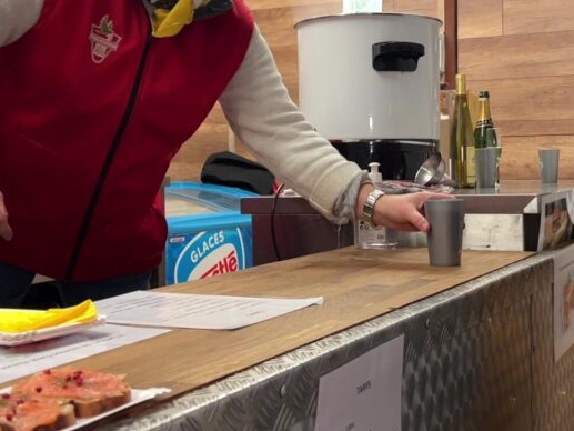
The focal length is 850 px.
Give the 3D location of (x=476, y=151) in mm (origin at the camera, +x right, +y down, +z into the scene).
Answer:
(488, -164, 2147)

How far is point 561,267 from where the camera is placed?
58.8 inches

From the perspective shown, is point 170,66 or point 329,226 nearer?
point 170,66

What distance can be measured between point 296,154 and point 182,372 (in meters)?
1.00

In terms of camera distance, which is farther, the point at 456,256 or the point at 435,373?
the point at 456,256

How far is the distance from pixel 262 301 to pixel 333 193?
57cm

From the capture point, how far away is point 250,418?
0.67m

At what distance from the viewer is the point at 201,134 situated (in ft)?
15.1

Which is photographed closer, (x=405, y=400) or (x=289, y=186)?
(x=405, y=400)

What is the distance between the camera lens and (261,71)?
1677 millimetres

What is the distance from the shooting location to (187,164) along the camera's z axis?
4486mm

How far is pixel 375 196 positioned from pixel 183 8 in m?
0.47

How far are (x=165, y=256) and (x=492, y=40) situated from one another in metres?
1.87

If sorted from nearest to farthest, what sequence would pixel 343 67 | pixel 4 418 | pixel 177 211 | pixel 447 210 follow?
pixel 4 418
pixel 447 210
pixel 343 67
pixel 177 211

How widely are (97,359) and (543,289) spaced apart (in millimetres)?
886

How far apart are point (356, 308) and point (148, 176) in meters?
0.72

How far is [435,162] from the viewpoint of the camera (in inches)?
80.3

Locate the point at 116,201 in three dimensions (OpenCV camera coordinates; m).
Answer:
(-0.30, -0.03, 1.54)

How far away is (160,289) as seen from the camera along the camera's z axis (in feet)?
3.95

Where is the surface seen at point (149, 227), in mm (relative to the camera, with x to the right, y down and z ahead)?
(-261, 22, 1655)

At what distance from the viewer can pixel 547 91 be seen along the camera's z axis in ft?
12.4

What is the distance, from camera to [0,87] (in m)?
1.48

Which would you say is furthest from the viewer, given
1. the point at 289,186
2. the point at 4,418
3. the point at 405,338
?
the point at 289,186
